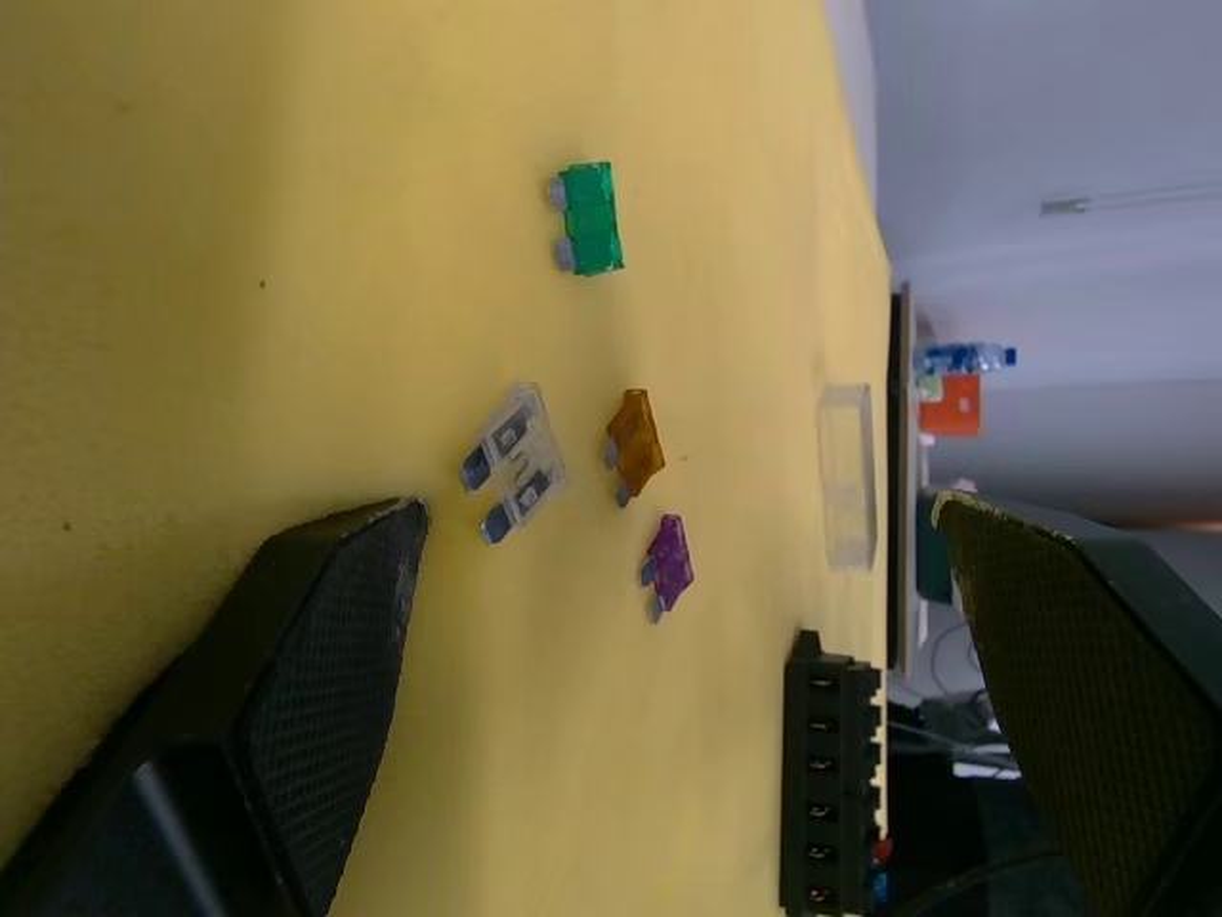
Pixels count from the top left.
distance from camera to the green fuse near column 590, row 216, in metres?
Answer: About 0.133 m from the camera.
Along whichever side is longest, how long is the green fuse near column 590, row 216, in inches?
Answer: I make the green fuse near column 590, row 216 about 0.7 in.
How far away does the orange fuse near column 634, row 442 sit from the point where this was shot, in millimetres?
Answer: Somewhere near 152 mm.
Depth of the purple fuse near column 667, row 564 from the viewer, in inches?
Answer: Looks like 6.6 in.
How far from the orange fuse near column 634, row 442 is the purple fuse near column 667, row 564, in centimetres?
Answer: They're about 3.2 cm apart.
